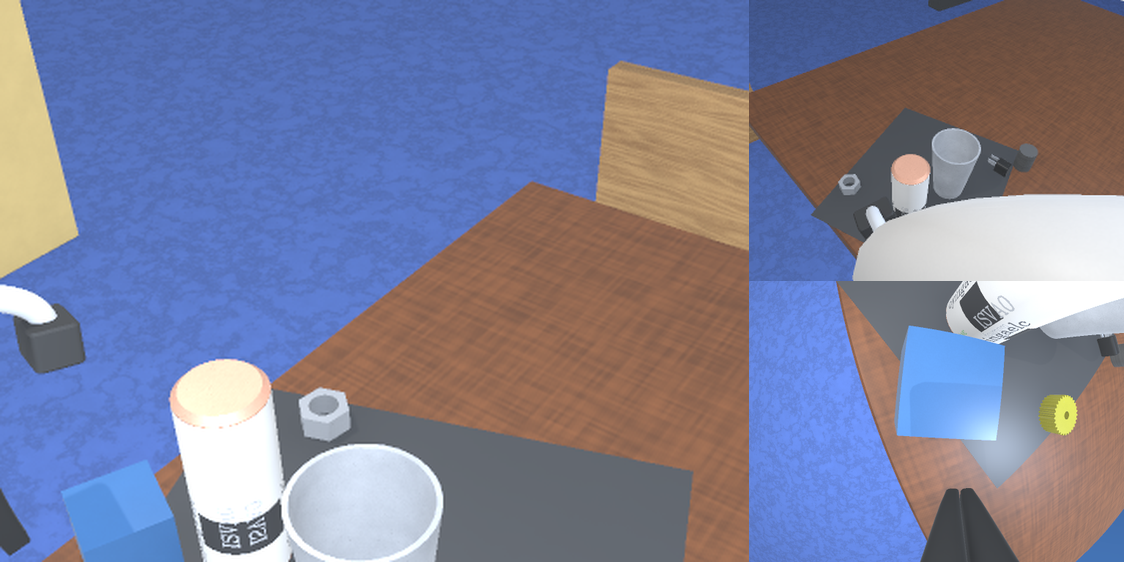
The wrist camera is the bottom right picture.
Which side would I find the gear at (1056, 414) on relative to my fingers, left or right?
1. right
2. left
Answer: 1. right
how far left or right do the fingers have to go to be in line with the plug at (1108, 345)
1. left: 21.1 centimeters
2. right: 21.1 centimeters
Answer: 2. right: 21.1 centimeters
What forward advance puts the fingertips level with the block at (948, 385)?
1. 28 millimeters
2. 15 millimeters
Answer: 2. 15 millimeters
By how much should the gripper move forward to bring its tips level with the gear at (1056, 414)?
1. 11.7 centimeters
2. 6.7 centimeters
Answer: 2. 6.7 centimeters
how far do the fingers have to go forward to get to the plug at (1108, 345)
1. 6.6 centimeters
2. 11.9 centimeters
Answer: 2. 11.9 centimeters
